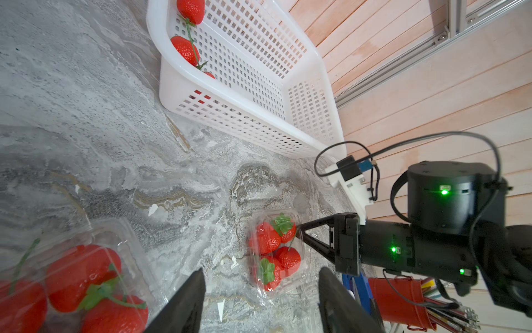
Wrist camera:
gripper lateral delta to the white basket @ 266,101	1.3 centimeters right
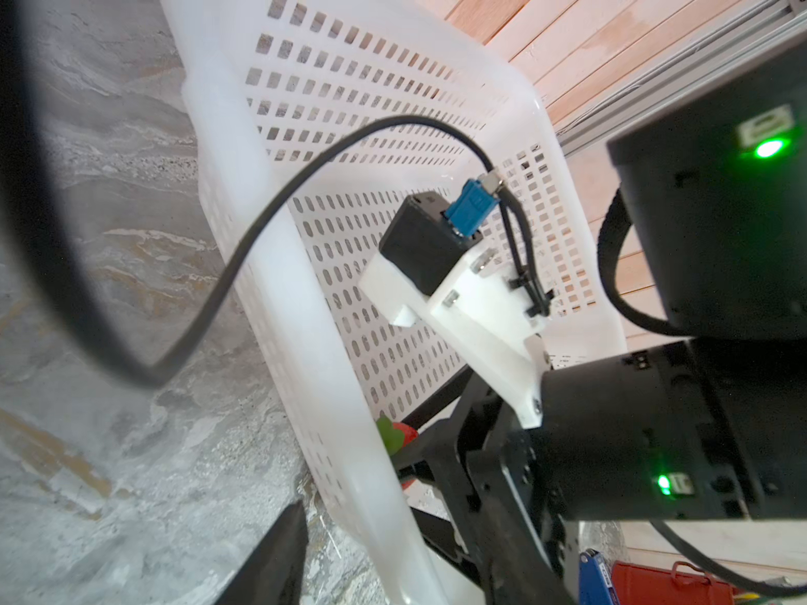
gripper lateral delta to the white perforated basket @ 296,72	4.8 centimeters left
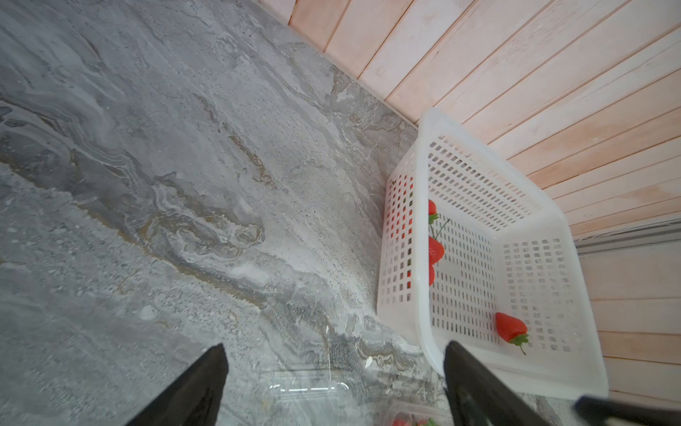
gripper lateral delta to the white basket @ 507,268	30.5 centimeters right
